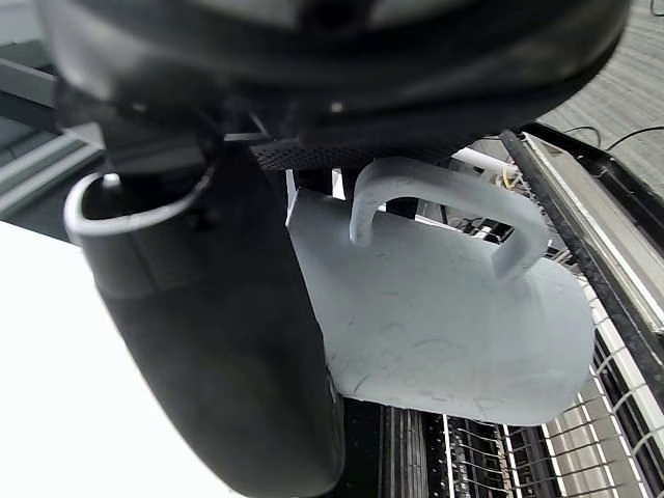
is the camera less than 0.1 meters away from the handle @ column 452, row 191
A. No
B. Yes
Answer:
B
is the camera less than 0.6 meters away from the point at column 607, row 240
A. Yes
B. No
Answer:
A
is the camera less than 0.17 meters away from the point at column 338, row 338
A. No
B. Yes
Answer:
B
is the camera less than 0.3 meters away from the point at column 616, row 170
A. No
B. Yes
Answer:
A
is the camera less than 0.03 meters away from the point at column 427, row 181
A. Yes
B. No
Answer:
B
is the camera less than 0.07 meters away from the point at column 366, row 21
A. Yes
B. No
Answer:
A
